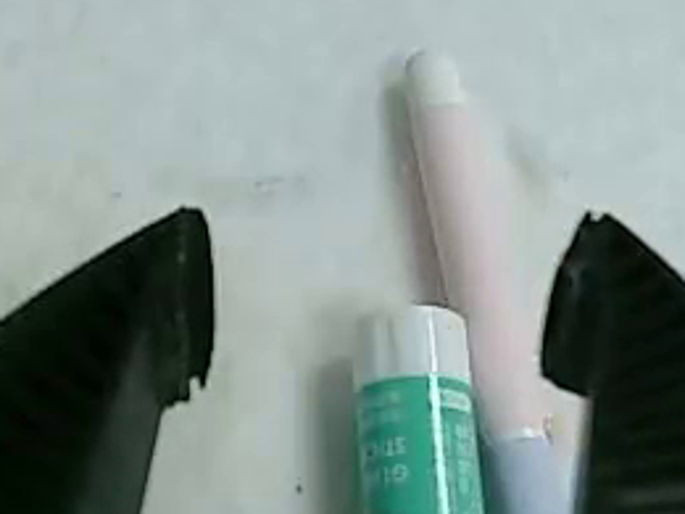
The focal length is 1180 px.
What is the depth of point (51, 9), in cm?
32.4
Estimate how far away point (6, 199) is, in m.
0.288
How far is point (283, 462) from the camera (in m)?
0.257
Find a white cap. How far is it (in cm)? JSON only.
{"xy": [417, 341], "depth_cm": 25.8}
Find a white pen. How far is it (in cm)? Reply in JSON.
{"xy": [528, 475], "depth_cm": 25.8}
